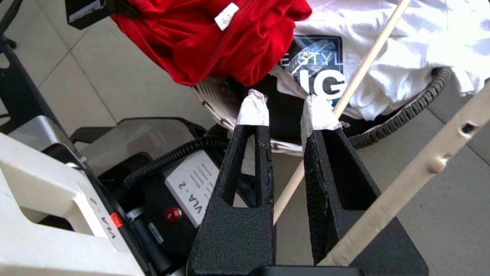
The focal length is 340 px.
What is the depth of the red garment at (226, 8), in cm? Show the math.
True size ≈ 21.8 cm
Edge pixels: (137, 8), (309, 8)
Size in the image = 309 - 137 = 172 px
Distance = focal length × true size / size in the image = 340 × 21.8 / 172 = 43.1 cm
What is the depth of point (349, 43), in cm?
41.9
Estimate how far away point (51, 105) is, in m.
1.087
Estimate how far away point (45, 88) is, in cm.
110.8
